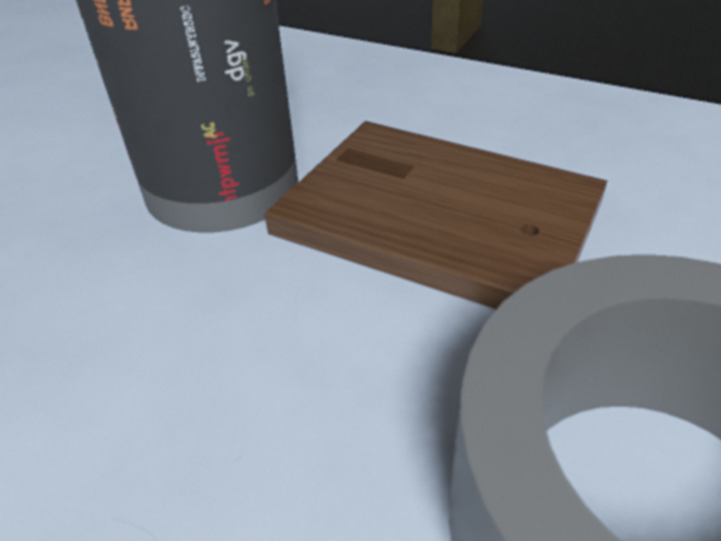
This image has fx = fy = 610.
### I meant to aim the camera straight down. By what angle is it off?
48 degrees

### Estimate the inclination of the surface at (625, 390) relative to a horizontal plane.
90 degrees

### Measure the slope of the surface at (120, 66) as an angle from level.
90 degrees

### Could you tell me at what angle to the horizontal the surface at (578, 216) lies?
0 degrees

